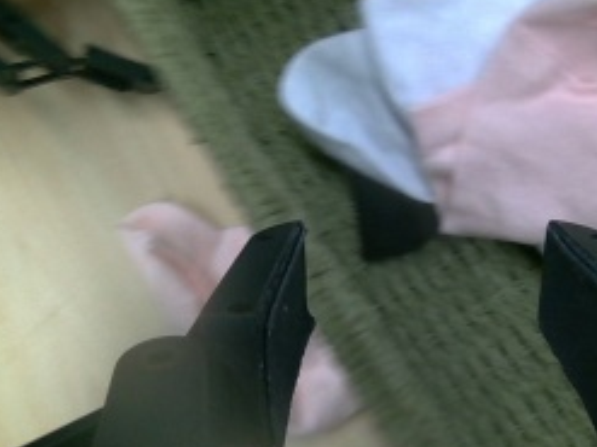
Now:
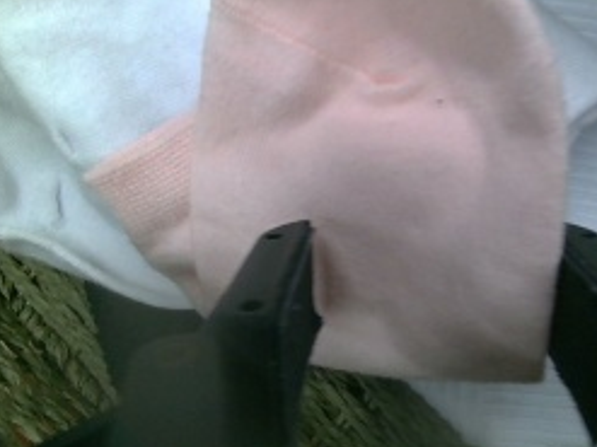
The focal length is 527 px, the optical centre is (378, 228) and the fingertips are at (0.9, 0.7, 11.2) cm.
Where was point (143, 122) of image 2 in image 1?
[437, 86]
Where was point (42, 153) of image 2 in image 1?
[348, 99]
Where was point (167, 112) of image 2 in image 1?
[449, 83]
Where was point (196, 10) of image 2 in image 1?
[479, 31]
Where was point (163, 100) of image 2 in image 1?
[447, 76]
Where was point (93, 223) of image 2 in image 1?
[368, 142]
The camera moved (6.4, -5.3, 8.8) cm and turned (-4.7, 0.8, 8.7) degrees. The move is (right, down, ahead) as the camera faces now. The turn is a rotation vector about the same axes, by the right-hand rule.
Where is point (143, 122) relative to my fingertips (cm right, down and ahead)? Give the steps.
Match in image 1: (437, 86)
Lens distortion: small
Without the rotation = (437, 86) rotated by (4.7, -0.8, -8.7) degrees = (405, 32)
Shift in x = 405 - 143 = 262 px
Pixels from centre = 405 - 378 = 27 px
Depth = (focal length * move right - pixels from centre * move ahead) / shift = (527 * 6.4 - 27 * 8.8) / 262 = (3372.8 - 237.6) / 262 = 3135.2 / 262 = 12.0 cm
Right of the camera = (x - centre x) * depth / focal length = (143 - 378) * 12.0 / 527 = -5.4 cm
Down from the camera = (y - centre y) * depth / focal length = (122 - 228) * 12.0 / 527 = -2.4 cm
From the fingertips = (right, down, depth) - fingertips = (-5.4, -2.4, 12.0) - (0.9, 0.7, 11.2) = (-6.3, -3.1, 0.8) cm
Between the fingers? no
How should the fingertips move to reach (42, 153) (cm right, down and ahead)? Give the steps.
Match in image 1: (348, 99)
Lens distortion: small
Without the rotation = (348, 99) rotated by (4.7, -0.8, -8.7) degrees = (317, 59)
Shift in x = 317 - 42 = 275 px
Pixels from centre = 317 - 378 = -61 px
Depth = (focal length * move right - pixels from centre * move ahead) / shift = (527 * 6.4 - (-61) * 8.8) / 275 = (3372.8 - (-536.8)) / 275 = 3909.6 / 275 = 14.2 cm
Right of the camera = (x - centre x) * depth / focal length = (42 - 378) * 14.2 / 527 = -9.1 cm
Down from the camera = (y - centre y) * depth / focal length = (153 - 228) * 14.2 / 527 = -2.0 cm
From the fingertips = (right, down, depth) - fingertips = (-9.1, -2.0, 14.2) - (0.9, 0.7, 11.2) = (-10.0, -2.7, 3.0) cm
Between the fingers? no
